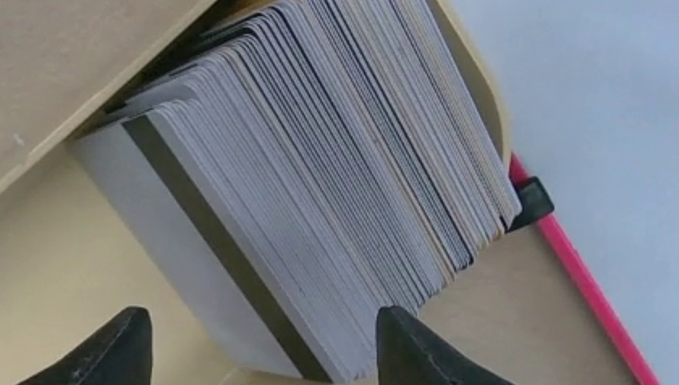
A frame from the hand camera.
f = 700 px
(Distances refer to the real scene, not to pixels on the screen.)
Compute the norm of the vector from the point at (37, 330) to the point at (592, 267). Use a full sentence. The Euclidean distance from the point at (37, 330) to the point at (592, 267) measures 18.0 cm.
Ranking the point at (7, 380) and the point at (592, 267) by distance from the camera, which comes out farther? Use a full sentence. Given the point at (7, 380) and the point at (592, 267), the farther one from the lens is the point at (592, 267).
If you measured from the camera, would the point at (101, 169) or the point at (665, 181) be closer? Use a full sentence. Between the point at (101, 169) and the point at (665, 181), the one closer to the camera is the point at (101, 169).
